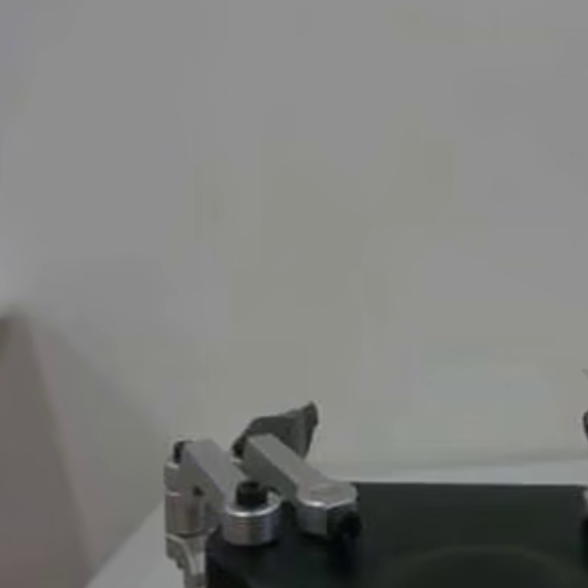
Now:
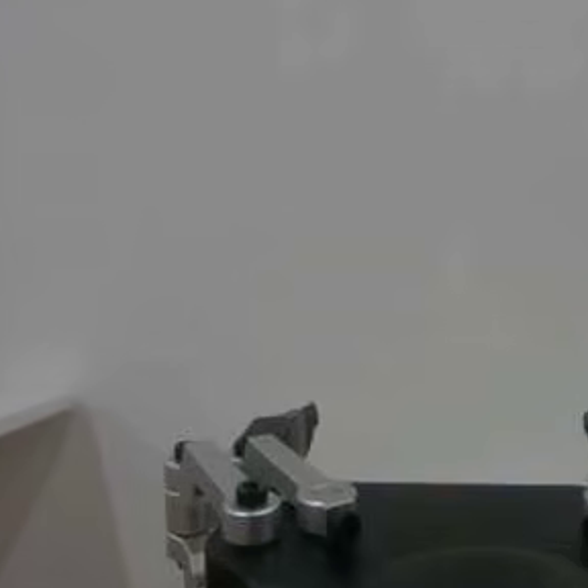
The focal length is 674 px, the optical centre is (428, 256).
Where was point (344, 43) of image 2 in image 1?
out of view
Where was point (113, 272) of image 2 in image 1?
[48, 179]
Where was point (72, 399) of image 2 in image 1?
[8, 305]
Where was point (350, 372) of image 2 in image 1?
[289, 285]
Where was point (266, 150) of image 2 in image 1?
[206, 57]
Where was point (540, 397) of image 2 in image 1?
[475, 312]
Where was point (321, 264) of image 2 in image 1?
[262, 176]
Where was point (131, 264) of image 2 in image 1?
[67, 171]
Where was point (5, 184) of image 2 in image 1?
out of view
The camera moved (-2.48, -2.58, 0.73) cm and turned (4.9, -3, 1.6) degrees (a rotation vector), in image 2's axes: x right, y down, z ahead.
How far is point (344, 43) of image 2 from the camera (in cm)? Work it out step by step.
Match in image 1: out of view, so can't triangulate
Depth: about 68.5 cm
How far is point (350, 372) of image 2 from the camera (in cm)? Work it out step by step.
Match in image 1: (289, 285)
Lens distortion: small
Without the rotation = (289, 285) rotated by (-4.9, 3, -1.6) degrees = (326, 346)
Shift in y = 346 - 372 = -26 px
Pixels from centre = 346 - 256 = 90 px
Depth = (focal length * move down - pixels from centre * move ahead) / shift = (674 * (-2.58) - 90 * 0.73) / (-26) = (-1738.92 - 65.7) / (-26) = -1804.62 / (-26) = 69.4 cm
